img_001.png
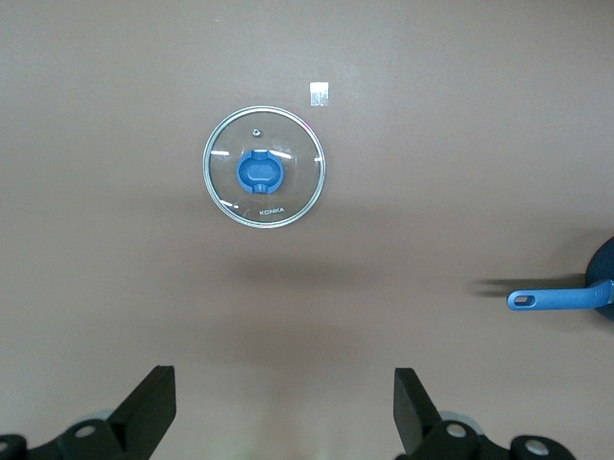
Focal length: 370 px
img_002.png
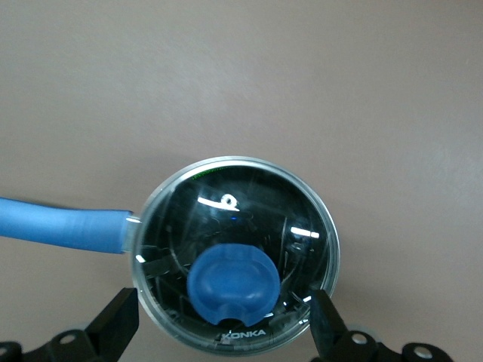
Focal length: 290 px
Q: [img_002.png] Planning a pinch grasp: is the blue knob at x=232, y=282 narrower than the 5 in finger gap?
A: Yes
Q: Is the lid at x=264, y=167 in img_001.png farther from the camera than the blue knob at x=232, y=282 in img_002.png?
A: Yes
